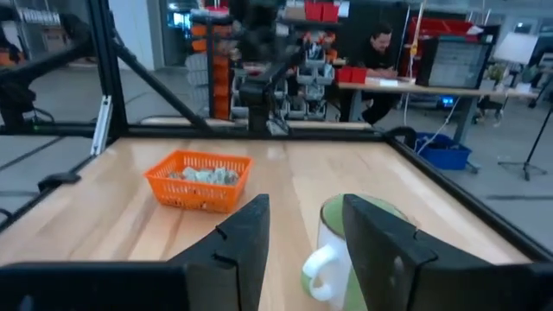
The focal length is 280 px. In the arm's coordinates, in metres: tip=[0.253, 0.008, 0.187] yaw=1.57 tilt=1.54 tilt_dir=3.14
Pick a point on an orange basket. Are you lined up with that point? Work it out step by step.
Orange basket: pixel (198, 193)
Going straight down, the gripper lands: below the image
Gap right in the image ≈ -0.126 m
Gap up in the image ≈ 0.278 m
Image right, in the arm's axes = (cos(yaw), sin(yaw)) = (cos(1.57), sin(1.57)) = (0.001, 1.000)
Image up, in the arm's axes = (-sin(yaw), cos(yaw)) = (-1.000, 0.001)
Move = gap right × image right + gap up × image up = -0.126 × (0.001, 1.000) + 0.278 × (-1.000, 0.001) = (-0.278, -0.126) m
New position = tip + move = (0.253, 0.008) + (-0.278, -0.126) = (-0.025, -0.118) m
Length of the move = √((-0.278)² + (-0.126)²) = 0.305 m
Lined up (within 0.02 m)? 0.305 ≥ 0.02, so no
